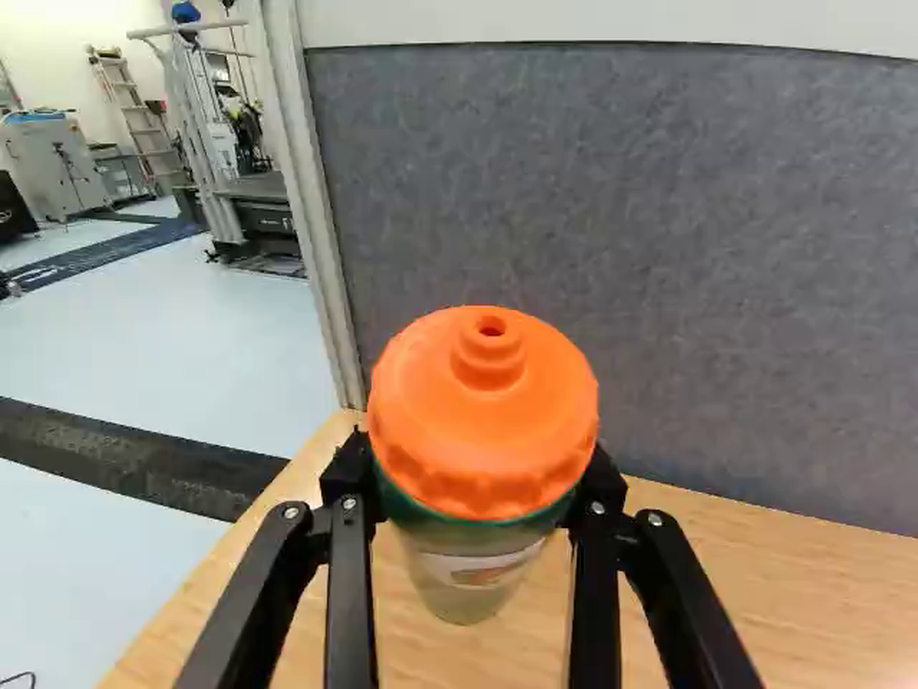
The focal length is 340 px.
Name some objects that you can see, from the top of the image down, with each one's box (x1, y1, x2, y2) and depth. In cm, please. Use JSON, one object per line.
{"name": "gray fabric partition", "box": [307, 44, 918, 534], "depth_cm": 31.8}
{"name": "metal ladder", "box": [87, 46, 186, 192], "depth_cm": 516.7}

